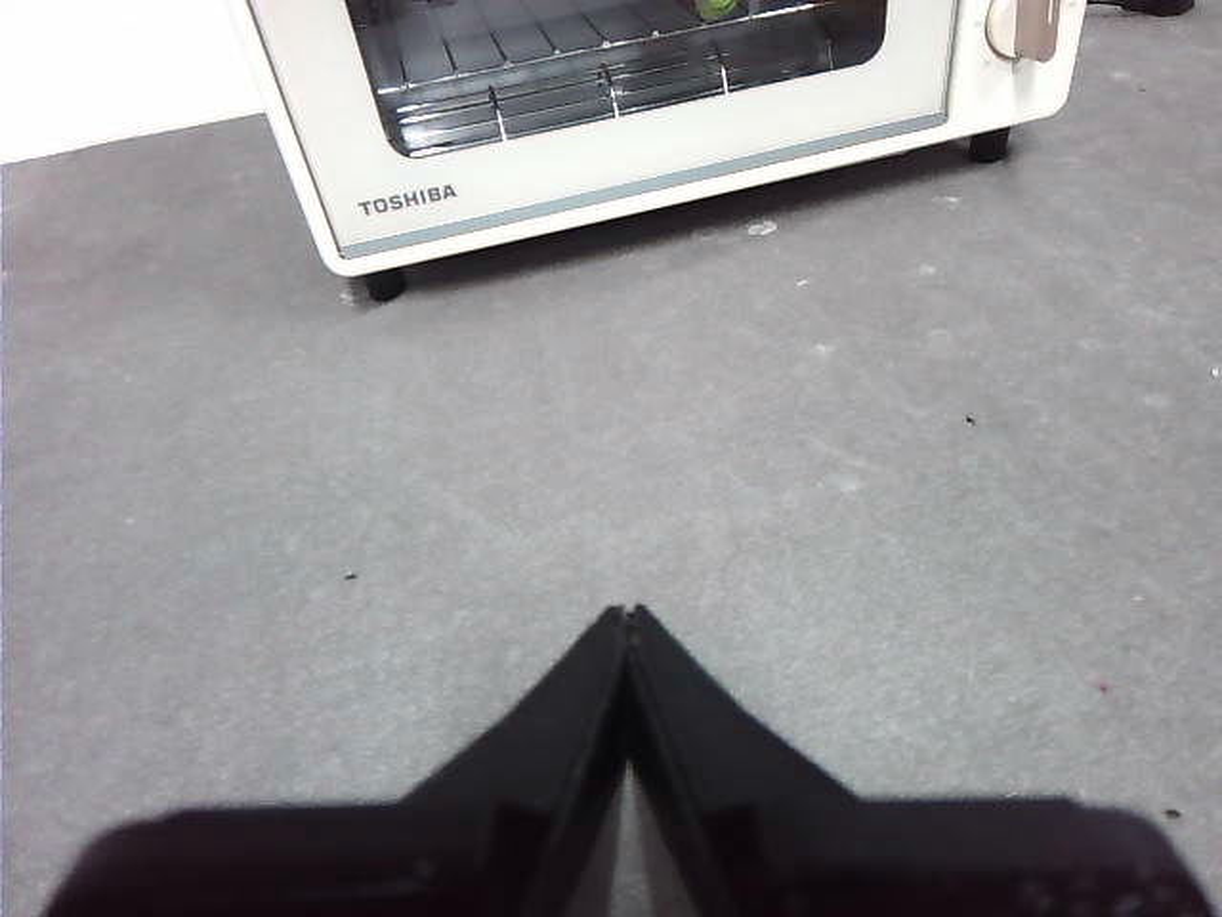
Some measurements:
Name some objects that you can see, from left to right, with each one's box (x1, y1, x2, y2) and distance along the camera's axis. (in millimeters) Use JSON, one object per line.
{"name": "white toaster oven", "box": [237, 0, 1086, 298], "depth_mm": 359}
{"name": "black object", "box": [361, 267, 407, 302], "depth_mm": 415}
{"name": "black object", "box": [968, 128, 1010, 164], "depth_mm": 448}

